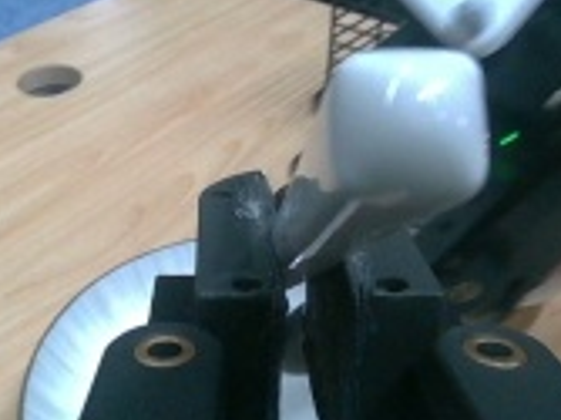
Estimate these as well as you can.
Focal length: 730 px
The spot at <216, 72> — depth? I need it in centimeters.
56.8 centimeters
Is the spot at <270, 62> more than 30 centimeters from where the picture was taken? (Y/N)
Y
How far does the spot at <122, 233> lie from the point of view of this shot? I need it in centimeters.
41.6 centimeters
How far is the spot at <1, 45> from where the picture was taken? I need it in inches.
23.3 inches
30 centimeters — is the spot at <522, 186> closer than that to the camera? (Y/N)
Y
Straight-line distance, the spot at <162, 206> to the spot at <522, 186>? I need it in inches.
11.0 inches
